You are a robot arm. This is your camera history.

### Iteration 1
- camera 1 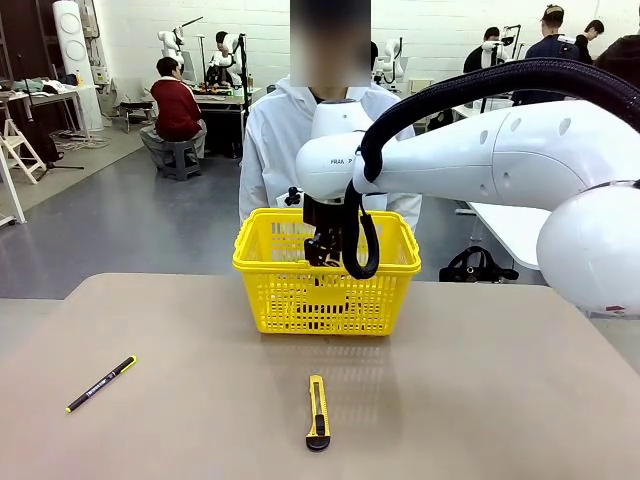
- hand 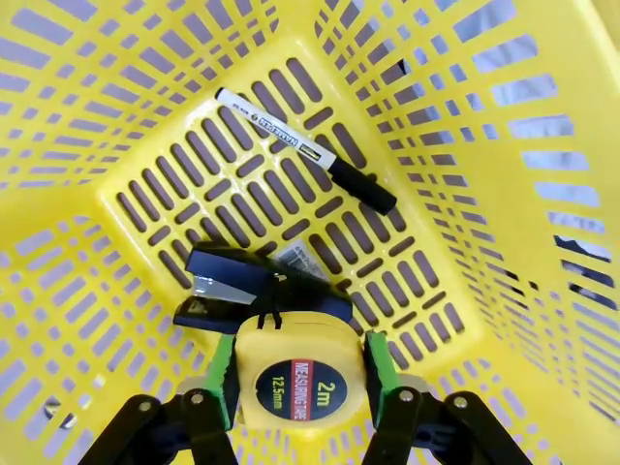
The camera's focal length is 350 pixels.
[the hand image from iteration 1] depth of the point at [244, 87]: 227 mm.

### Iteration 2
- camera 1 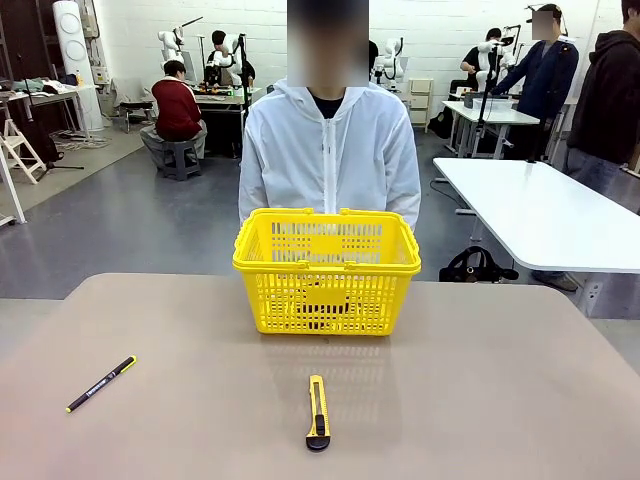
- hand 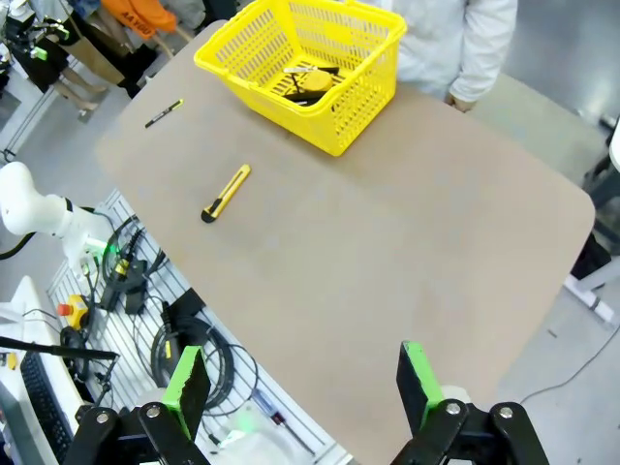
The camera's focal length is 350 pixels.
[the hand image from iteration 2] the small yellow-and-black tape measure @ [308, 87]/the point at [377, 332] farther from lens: The small yellow-and-black tape measure @ [308, 87].
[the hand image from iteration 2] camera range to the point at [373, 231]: 611 mm.
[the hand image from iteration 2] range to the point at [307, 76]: 700 mm.
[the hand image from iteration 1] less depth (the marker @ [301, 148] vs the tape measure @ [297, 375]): The tape measure.
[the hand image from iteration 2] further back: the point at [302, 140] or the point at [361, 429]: The point at [302, 140].
